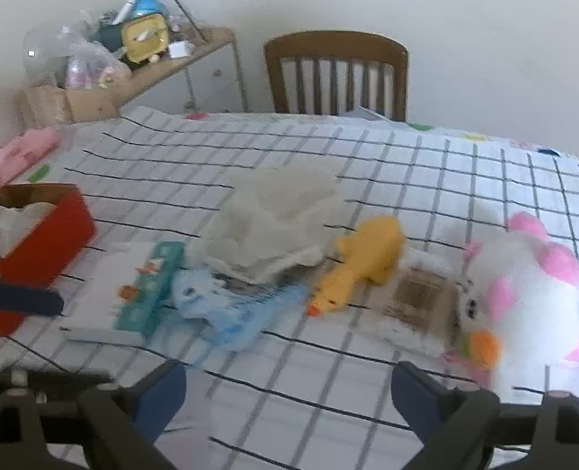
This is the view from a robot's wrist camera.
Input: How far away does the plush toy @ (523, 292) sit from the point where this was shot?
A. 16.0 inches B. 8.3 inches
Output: B.
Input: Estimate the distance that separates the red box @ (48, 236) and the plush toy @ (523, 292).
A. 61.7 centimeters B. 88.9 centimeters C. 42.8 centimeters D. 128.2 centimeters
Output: C.
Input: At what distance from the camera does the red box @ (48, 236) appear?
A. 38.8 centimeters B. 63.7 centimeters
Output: A.
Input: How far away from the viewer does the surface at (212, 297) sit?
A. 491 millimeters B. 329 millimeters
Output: B.
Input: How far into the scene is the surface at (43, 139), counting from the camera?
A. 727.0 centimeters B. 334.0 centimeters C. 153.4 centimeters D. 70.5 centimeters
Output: D.
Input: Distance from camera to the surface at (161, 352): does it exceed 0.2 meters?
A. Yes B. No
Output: A.
